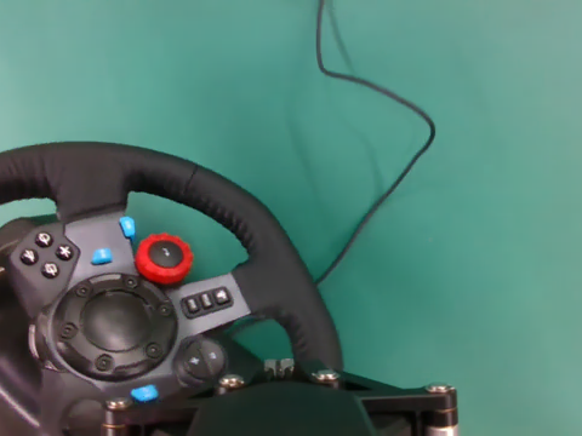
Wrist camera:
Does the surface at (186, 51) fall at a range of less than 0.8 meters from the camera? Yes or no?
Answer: yes
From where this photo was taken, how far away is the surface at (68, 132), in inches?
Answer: It's about 20.0 inches away.
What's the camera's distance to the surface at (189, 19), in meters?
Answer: 0.505 meters.
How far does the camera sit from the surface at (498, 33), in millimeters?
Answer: Maybe 476 millimeters.
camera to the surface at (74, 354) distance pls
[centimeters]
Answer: About 27.6 centimeters.
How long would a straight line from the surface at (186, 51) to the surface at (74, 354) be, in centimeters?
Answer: roughly 31.7 centimeters
